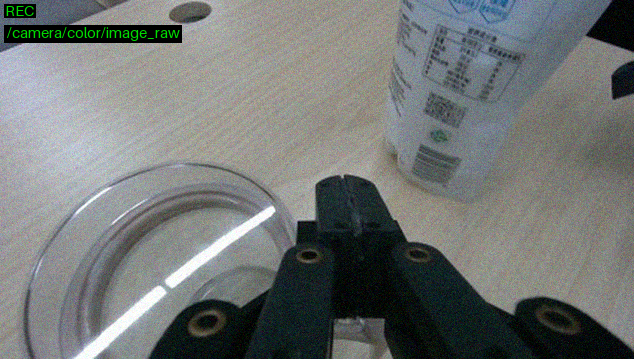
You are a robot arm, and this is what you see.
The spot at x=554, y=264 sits 19.9 cm from the camera.
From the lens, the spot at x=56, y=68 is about 32.2 cm away.
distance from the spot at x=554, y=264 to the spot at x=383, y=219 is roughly 17.6 cm
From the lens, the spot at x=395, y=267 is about 7.1 cm away.
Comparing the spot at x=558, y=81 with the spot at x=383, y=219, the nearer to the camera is the spot at x=383, y=219.
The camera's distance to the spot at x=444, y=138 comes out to 18.2 cm.
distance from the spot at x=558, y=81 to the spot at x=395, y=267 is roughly 32.1 cm
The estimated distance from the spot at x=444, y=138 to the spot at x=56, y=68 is 37.1 cm.
